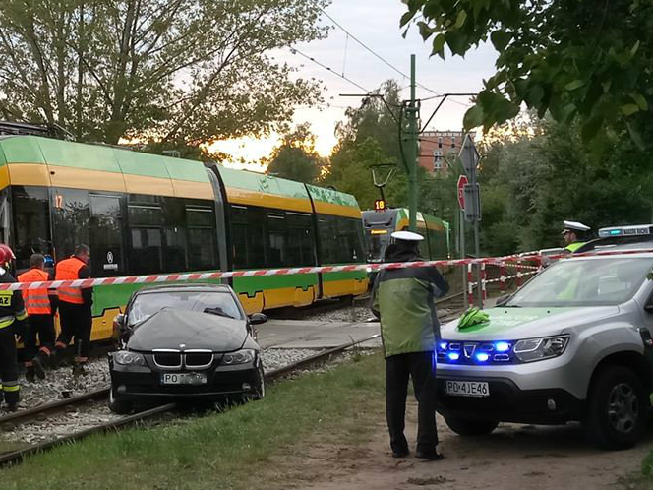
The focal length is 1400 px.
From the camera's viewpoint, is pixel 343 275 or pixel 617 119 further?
pixel 343 275

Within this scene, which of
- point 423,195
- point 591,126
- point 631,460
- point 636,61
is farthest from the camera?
point 423,195

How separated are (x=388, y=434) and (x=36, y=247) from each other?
8924mm

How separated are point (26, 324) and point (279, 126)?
69.8 ft

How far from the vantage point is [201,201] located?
2764 cm

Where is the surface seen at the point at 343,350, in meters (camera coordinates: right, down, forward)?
(0.27, 1.79, 24.02)

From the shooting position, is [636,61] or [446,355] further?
[446,355]

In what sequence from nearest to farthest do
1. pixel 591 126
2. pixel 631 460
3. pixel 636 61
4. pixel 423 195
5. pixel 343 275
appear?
pixel 591 126 → pixel 636 61 → pixel 631 460 → pixel 343 275 → pixel 423 195

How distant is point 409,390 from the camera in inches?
587

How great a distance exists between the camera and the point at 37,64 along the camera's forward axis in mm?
37302

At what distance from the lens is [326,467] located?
1163 centimetres

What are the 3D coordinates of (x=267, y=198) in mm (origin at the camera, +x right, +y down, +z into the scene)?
(-1381, -1072, 32166)

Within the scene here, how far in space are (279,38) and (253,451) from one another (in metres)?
27.4

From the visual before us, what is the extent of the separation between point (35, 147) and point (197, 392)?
663cm

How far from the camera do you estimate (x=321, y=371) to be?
19935mm

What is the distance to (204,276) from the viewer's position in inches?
762

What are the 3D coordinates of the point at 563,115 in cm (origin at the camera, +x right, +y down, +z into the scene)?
(90, -50, 550)

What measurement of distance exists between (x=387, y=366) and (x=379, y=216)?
34523 millimetres

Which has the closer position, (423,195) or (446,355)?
(446,355)

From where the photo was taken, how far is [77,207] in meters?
21.7

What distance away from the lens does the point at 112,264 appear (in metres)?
23.1

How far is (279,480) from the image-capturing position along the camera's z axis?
1102 centimetres

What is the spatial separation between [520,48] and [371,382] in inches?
466
